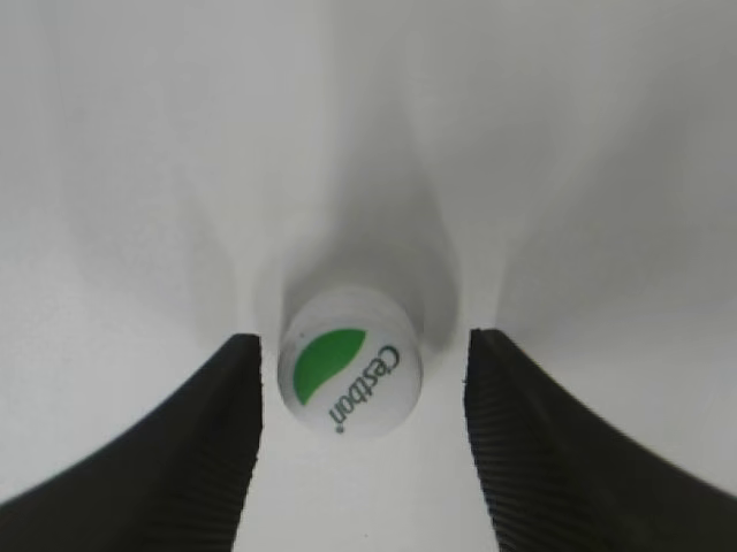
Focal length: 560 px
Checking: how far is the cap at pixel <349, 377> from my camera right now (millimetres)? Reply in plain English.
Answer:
In this image, the depth of the cap at pixel <349, 377> is roughly 117 mm.
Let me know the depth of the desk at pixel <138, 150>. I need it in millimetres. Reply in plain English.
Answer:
The desk at pixel <138, 150> has a depth from the camera of 151 mm.
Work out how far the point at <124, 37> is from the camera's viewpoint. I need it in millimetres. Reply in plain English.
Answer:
From where the picture was taken, the point at <124, 37> is about 144 mm away.
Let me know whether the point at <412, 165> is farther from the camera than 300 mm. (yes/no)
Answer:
No.
